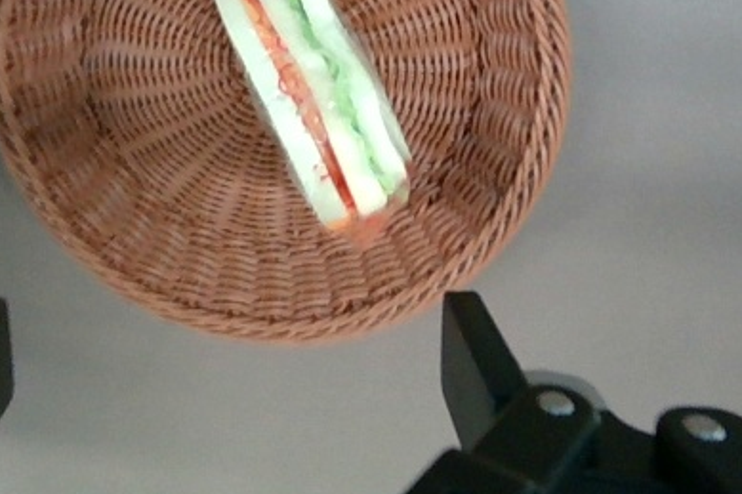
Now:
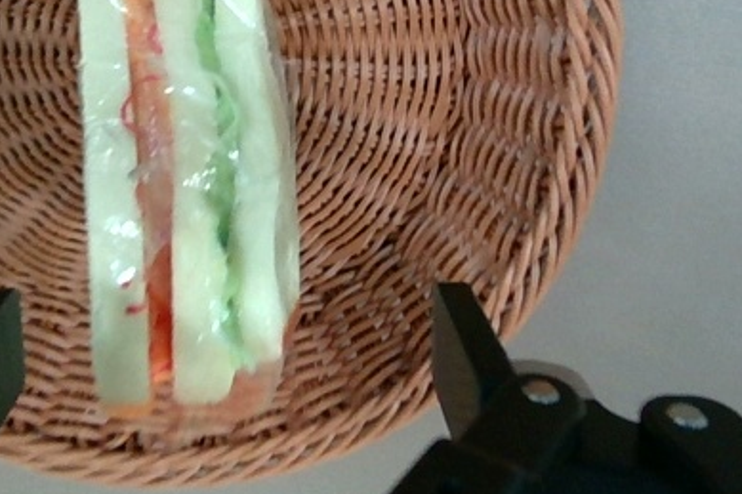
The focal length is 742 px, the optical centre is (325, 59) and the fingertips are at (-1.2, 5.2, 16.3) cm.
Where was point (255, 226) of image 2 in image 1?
[370, 117]
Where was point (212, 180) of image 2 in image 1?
[338, 102]
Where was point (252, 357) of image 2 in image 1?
[393, 179]
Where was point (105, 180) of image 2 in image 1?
[286, 121]
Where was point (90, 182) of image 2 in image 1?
[279, 125]
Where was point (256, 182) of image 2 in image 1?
[362, 96]
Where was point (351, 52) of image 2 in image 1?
[396, 18]
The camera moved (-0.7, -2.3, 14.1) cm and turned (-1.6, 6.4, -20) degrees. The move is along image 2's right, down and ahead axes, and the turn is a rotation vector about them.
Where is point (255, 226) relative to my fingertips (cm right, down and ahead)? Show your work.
Match in image 1: (370, 117)
Lens distortion: small
With the camera's turn undone = (370, 117) rotated by (1.6, -6.4, 20) degrees = (270, 94)
Disparity in y = 94 - 226 = -132 px
Pixels from centre = 94 - 59 = 35 px
Depth = (focal length * move down - pixels from centre * move ahead) / disparity = (742 * (-2.3) - 35 * 14.1) / (-132) = (-1706.6 - 493.5) / (-132) = -2200.1 / (-132) = 16.7 cm
Right of the camera = (x - centre x) * depth / focal length = (255 - 325) * 16.7 / 742 = -1.6 cm
Down from the camera = (y - centre y) * depth / focal length = (226 - 59) * 16.7 / 742 = 3.8 cm
From the fingertips = (right, down, depth) - fingertips = (-1.6, 3.8, 16.7) - (-1.2, 5.2, 16.3) = (-0.4, -1.4, 0.4) cm
Between the fingers? maybe
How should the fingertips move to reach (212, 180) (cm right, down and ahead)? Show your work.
Match in image 1: (338, 102)
Lens distortion: small
With the camera's turn undone = (338, 102) rotated by (1.6, -6.4, 20) degrees = (245, 69)
Disparity in y = 69 - 180 = -111 px
Pixels from centre = 69 - 59 = 10 px
Depth = (focal length * move down - pixels from centre * move ahead) / disparity = (742 * (-2.3) - 10 * 14.1) / (-111) = (-1706.6 - 141) / (-111) = -1847.6 / (-111) = 16.6 cm
Right of the camera = (x - centre x) * depth / focal length = (212 - 325) * 16.6 / 742 = -2.5 cm
Down from the camera = (y - centre y) * depth / focal length = (180 - 59) * 16.6 / 742 = 2.7 cm
From the fingertips = (right, down, depth) - fingertips = (-2.5, 2.7, 16.6) - (-1.2, 5.2, 16.3) = (-1.3, -2.5, 0.3) cm
Between the fingers? no
